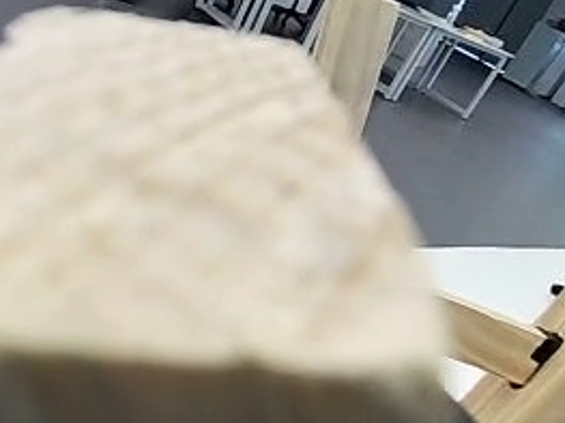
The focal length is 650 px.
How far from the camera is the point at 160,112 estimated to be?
61 mm

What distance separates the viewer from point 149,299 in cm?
4.6

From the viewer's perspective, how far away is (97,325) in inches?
1.71

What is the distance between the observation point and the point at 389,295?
2.01 inches

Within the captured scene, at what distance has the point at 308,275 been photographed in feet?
0.165

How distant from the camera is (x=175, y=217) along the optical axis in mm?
52

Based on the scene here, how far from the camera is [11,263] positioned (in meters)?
0.046

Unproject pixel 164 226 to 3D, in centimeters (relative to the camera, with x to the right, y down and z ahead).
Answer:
(-0.9, 0.1, 5.1)

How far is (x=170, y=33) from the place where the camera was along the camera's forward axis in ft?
0.237

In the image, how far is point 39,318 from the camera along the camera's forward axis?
4.3cm

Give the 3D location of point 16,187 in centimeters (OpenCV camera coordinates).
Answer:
(-2.2, -0.2, 5.1)

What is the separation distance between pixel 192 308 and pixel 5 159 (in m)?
0.021

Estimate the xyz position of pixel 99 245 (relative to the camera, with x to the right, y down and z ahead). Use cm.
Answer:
(-1.4, 0.3, 4.9)
